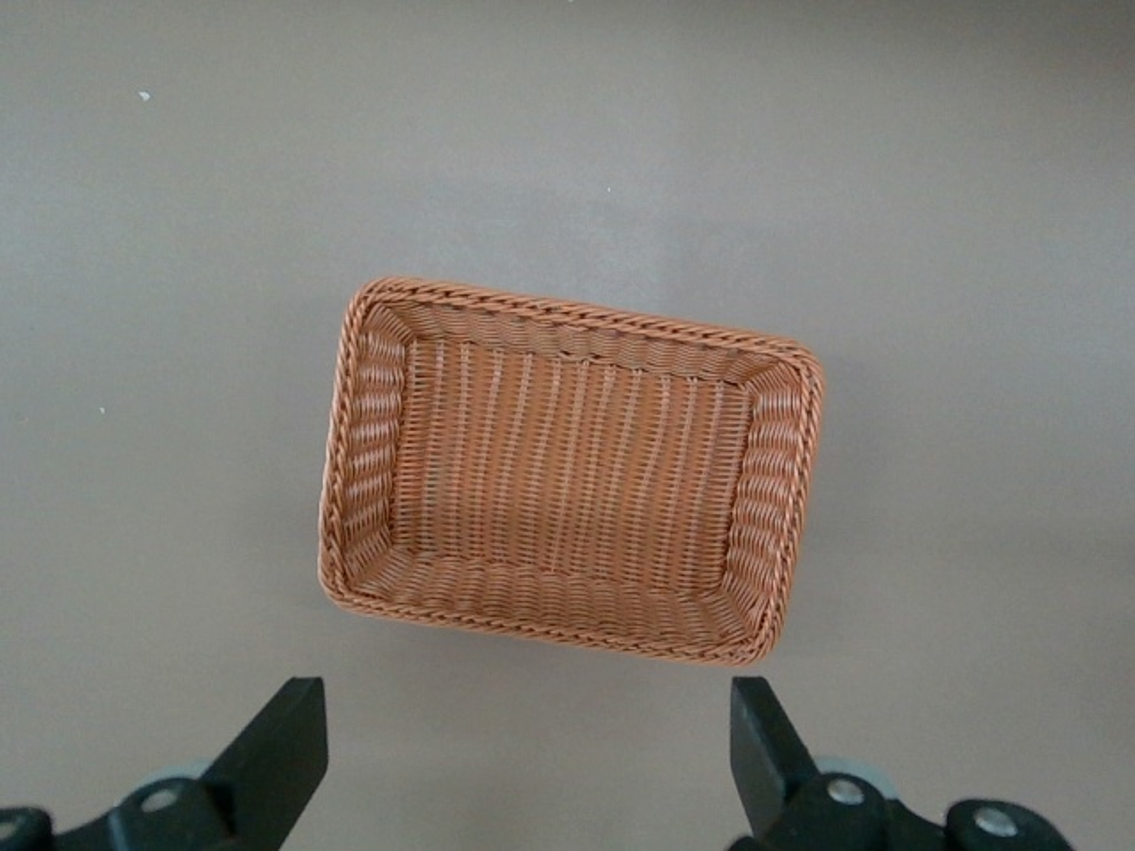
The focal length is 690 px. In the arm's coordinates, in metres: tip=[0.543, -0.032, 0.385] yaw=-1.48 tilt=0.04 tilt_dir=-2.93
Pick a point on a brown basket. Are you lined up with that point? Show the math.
Brown basket: pixel (557, 470)
Going straight down, the gripper lands at: (558, 447)
Gap right in the picture ≈ -0.001 m
Gap up in the picture ≈ -0.020 m
Picture right, in the arm's axes = (cos(yaw), sin(yaw)) = (cos(-1.48), sin(-1.48)) = (0.091, -0.996)
Picture up, in the arm's axes = (-sin(yaw), cos(yaw)) = (0.996, 0.091)
Move = gap right × picture right + gap up × picture up = -0.001 × (0.091, -0.996) + (-0.020) × (0.996, 0.091) = (-0.020, -0.001) m
Target = tip + move = (0.543, -0.032) + (-0.020, -0.001) = (0.523, -0.033) m
Length of the move = √((-0.020)² + (-0.001)²) = 0.02002 m
Lined up (within 0.02 m)? 0.02002 ≥ 0.02, so no
